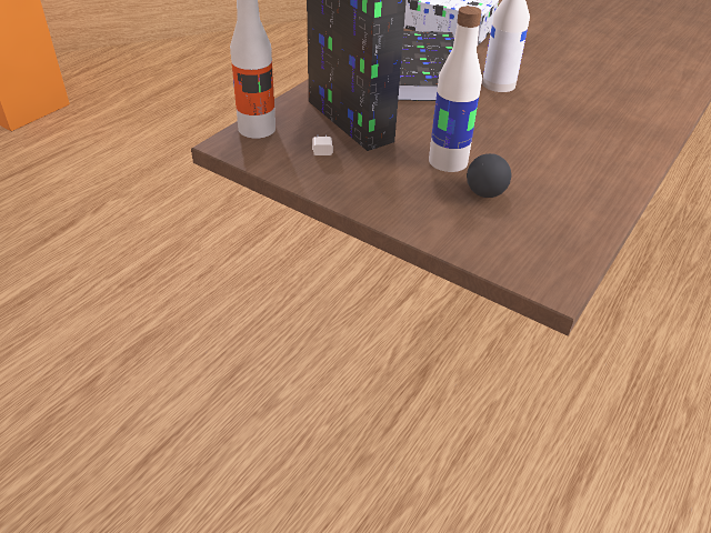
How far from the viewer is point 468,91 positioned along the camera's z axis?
35.98 inches

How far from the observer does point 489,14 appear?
1.338m

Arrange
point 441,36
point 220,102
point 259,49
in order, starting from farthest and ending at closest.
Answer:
point 220,102
point 441,36
point 259,49

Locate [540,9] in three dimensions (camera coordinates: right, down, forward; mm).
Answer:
(414, -576, 1496)

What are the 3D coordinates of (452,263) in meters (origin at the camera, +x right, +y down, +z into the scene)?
(0.123, -0.003, 0.846)

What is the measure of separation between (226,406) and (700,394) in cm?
122.1

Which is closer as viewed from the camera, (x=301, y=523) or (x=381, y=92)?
(x=381, y=92)

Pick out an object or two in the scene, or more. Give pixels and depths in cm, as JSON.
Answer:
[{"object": "plug", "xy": [322, 146], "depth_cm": 101.1}, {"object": "bottle", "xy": [457, 97], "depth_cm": 91.9}, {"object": "ball", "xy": [489, 176], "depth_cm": 91.0}]

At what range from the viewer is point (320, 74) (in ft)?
3.530

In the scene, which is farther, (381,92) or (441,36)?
(441,36)

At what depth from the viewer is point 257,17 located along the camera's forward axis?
94.7 cm

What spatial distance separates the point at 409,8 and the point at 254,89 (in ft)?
1.696

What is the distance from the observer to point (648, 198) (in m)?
0.967

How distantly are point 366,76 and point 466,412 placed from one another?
0.990 meters

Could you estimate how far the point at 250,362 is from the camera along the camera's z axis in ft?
5.805

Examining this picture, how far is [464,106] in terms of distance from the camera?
0.928 meters

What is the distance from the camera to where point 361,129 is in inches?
40.39

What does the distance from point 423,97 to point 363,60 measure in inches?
9.14
